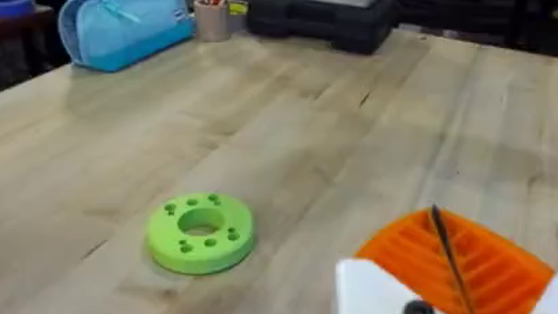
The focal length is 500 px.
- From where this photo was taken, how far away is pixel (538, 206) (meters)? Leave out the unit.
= 0.476
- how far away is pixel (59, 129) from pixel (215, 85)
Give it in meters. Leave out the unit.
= 0.211
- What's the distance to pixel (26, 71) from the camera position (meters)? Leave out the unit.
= 2.624
